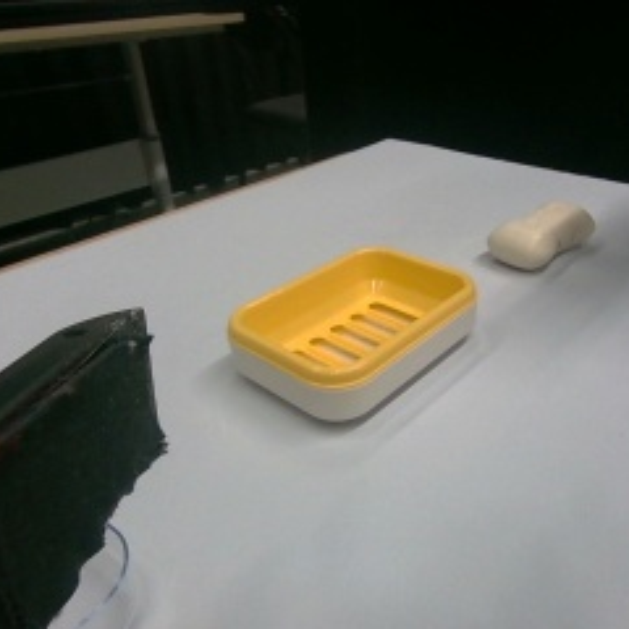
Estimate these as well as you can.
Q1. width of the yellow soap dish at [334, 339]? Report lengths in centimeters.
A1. 13.4 cm

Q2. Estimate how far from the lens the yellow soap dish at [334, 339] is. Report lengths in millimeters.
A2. 332 mm

